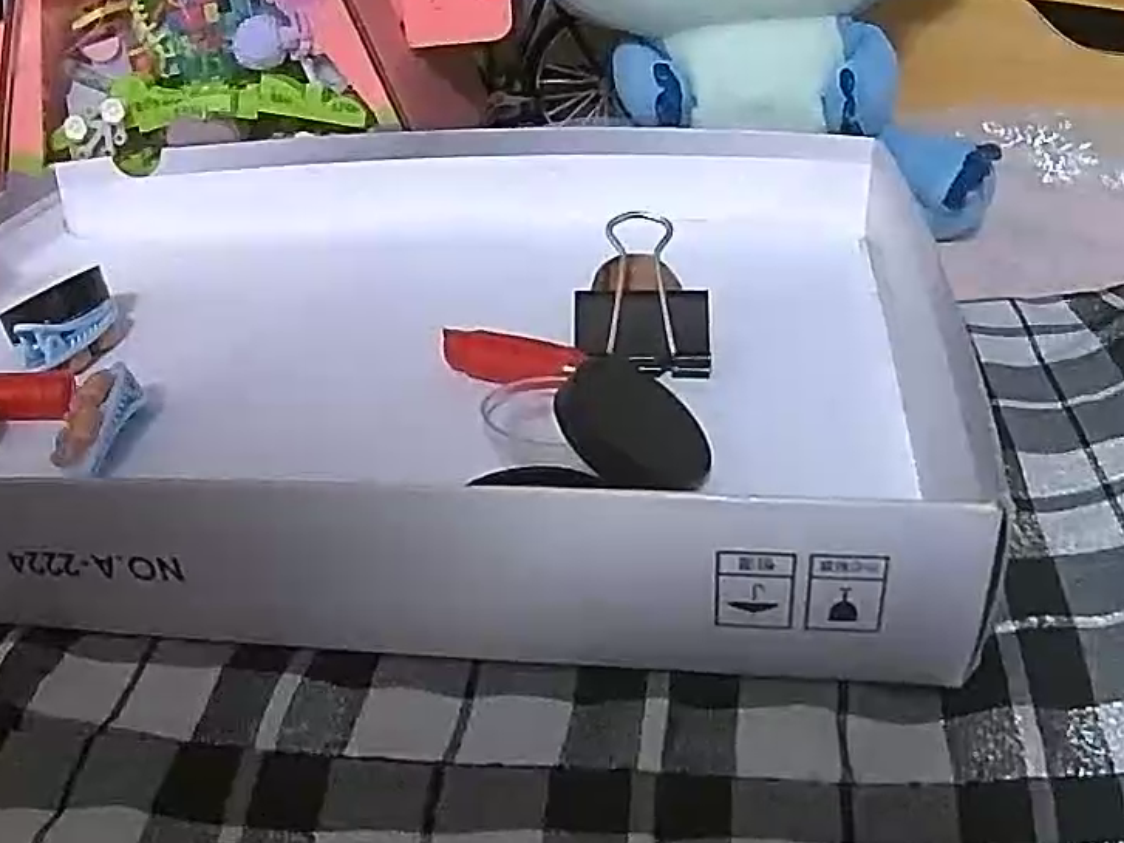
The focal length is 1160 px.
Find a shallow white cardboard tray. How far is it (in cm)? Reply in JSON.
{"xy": [291, 495], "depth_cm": 17.3}
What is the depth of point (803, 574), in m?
0.17
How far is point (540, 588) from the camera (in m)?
0.18
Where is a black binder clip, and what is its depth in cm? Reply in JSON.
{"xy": [636, 314], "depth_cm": 27.2}
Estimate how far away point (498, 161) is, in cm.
35.2
